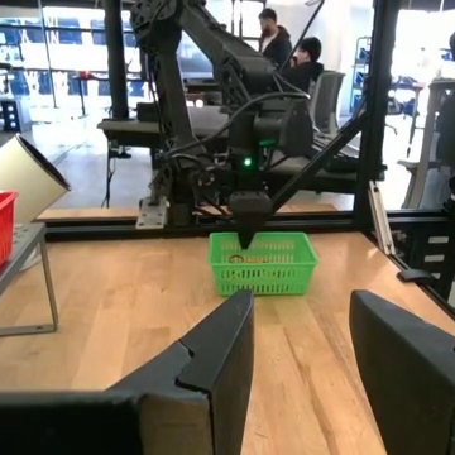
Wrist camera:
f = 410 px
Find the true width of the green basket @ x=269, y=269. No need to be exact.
15 cm
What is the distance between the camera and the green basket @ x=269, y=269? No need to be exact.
It's 57 cm away.
